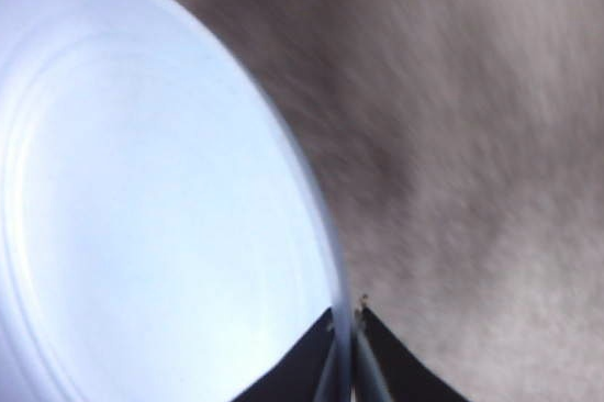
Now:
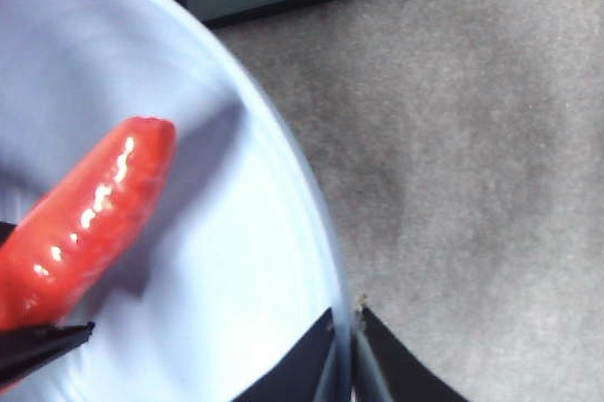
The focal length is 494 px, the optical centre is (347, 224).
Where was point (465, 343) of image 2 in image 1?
[461, 323]
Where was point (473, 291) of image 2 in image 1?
[469, 267]
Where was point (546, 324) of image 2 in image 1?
[549, 302]
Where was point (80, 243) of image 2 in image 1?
moved
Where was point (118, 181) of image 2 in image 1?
moved
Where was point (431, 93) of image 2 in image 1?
[418, 47]
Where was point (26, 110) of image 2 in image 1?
out of view
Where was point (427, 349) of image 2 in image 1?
[421, 330]
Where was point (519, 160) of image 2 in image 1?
[518, 120]
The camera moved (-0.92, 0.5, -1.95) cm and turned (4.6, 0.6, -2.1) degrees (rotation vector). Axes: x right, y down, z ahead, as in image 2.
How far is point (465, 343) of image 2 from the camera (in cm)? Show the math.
In image 1: (461, 323)
Lens distortion: small
With the camera's turn undone = (461, 323) rotated by (-4.6, -0.6, 2.1) degrees = (453, 369)
Parallax in y = 369 - 343 = 26 px
Pixels from centre = 369 - 224 = 145 px
Depth = (focal length * move down - pixels from centre * move ahead) / parallax = (494 * 0.5 - 145 * (-1.95)) / 26 = (247 - (-282.75)) / 26 = 529.75 / 26 = 20.4 cm
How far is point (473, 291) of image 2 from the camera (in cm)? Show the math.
In image 1: (469, 267)
Lens distortion: small
With the camera's turn undone = (469, 267) rotated by (-4.6, -0.6, 2.1) degrees = (462, 312)
Parallax in y = 312 - 291 = 21 px
Pixels from centre = 312 - 224 = 88 px
Depth = (focal length * move down - pixels from centre * move ahead) / parallax = (494 * 0.5 - 88 * (-1.95)) / 21 = (247 - (-171.6)) / 21 = 418.6 / 21 = 19.9 cm
